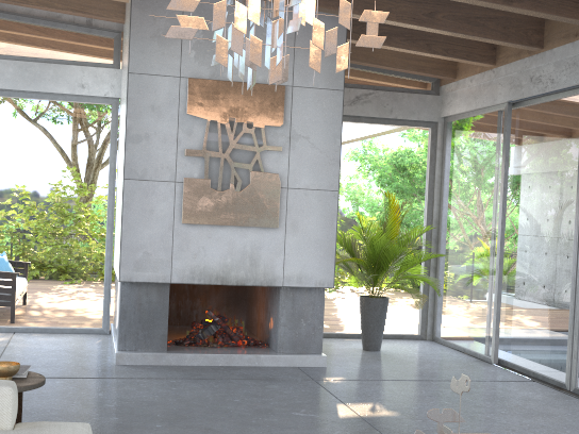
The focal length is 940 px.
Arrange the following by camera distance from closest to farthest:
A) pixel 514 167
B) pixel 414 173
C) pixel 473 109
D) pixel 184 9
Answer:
pixel 184 9
pixel 514 167
pixel 473 109
pixel 414 173

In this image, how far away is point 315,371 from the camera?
882 centimetres

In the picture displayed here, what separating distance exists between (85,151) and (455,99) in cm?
430

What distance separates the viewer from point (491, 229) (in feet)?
32.9

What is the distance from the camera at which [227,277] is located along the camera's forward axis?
8.91 metres

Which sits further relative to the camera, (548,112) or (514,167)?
(514,167)

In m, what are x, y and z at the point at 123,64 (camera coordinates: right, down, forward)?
(-1.72, -1.59, 9.95)

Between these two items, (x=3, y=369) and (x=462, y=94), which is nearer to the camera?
(x=3, y=369)

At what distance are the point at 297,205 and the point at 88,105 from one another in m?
3.10

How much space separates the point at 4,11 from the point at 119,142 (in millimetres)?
1936

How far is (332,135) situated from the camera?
29.8 ft

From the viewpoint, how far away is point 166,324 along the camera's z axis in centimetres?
893

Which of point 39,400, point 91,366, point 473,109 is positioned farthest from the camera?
point 473,109

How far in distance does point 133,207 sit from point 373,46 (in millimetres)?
5580

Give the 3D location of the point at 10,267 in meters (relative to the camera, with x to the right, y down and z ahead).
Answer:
(-3.10, 0.56, 10.58)

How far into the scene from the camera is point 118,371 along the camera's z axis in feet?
27.4

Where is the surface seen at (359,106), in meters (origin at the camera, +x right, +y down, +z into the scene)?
(0.84, -1.32, 11.32)

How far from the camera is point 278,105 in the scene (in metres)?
8.95

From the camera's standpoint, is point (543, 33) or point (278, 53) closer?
point (278, 53)

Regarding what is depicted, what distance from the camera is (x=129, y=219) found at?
8.71 metres

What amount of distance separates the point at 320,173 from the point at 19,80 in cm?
373

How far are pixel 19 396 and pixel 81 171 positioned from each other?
209 inches

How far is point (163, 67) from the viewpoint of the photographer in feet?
28.7
